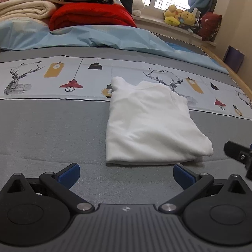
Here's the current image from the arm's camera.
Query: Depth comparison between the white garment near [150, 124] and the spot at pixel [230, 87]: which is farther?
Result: The spot at pixel [230, 87] is the farther one.
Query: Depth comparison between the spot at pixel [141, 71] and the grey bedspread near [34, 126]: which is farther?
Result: The spot at pixel [141, 71] is the farther one.
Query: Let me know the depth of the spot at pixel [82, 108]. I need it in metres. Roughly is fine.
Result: 0.39 m from the camera.
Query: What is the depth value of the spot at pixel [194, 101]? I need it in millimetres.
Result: Roughly 512 mm.
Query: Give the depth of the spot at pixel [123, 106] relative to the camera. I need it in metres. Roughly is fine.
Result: Roughly 0.34 m from the viewpoint.
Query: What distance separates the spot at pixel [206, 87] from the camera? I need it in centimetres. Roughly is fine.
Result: I'd say 62 cm.
